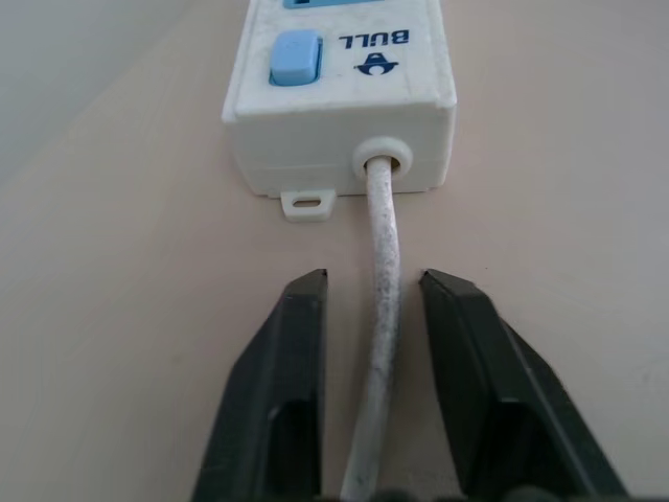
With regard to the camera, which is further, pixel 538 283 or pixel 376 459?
pixel 538 283

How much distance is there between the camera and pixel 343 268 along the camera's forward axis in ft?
0.38

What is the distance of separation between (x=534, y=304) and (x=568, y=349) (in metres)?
0.01

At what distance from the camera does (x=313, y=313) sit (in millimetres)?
78

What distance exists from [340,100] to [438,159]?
3.1 cm

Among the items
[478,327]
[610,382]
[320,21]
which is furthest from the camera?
[320,21]

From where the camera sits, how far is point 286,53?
10.3 centimetres

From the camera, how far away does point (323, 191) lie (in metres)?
0.12

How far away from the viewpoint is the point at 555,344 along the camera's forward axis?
9.7 cm

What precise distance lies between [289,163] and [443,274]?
5.0cm

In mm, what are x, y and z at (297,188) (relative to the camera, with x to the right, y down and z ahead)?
(-11, -19, 120)

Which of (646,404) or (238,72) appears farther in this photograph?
(238,72)

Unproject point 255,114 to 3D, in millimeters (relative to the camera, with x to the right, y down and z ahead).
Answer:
(-19, -34, 100)

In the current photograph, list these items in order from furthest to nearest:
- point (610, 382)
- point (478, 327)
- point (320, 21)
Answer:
point (320, 21)
point (610, 382)
point (478, 327)

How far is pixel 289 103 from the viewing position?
9.9 cm

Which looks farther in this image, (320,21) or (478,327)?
(320,21)

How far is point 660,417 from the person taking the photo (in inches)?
3.51

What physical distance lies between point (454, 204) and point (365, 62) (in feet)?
0.15

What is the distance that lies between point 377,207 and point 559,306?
0.169 feet

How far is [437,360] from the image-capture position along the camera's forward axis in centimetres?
8.8

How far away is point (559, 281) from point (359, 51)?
8.0 cm

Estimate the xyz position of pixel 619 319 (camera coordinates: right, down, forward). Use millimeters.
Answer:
(70, 17, 100)

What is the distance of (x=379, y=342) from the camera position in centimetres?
8.9
